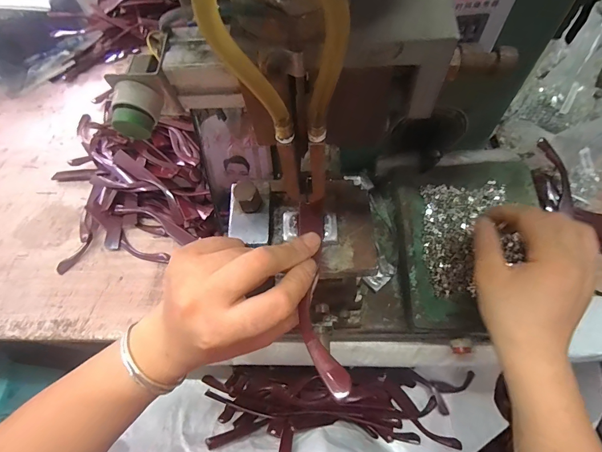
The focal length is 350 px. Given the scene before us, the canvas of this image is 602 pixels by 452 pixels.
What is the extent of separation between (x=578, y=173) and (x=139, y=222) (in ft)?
2.13

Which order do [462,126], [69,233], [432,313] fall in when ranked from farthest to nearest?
[69,233] > [462,126] > [432,313]

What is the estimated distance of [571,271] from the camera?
26.9 centimetres

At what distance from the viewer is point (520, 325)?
268mm

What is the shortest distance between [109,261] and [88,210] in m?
0.10

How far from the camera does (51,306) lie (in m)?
0.48

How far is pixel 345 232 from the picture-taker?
0.27 meters

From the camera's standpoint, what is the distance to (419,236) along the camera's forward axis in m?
0.40

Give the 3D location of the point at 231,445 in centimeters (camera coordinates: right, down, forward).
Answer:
(-9.1, 28.6, 45.2)

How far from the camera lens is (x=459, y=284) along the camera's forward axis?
376 millimetres

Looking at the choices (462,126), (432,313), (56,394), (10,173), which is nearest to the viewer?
(56,394)

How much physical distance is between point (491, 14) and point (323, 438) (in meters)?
0.48

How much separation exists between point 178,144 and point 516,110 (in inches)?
21.23

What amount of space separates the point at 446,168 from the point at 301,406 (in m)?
0.38

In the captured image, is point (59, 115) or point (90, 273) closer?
point (90, 273)

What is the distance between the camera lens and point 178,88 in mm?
186

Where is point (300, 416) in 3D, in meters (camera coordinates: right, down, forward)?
(-0.001, 0.269, 0.488)

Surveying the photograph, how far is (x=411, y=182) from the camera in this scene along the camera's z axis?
1.425 feet

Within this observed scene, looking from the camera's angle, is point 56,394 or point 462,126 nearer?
point 56,394

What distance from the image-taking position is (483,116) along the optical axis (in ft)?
1.26

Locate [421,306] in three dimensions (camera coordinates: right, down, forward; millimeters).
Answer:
(123, 83, 355)

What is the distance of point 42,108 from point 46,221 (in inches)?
10.23

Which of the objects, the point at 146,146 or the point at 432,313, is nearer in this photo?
the point at 432,313
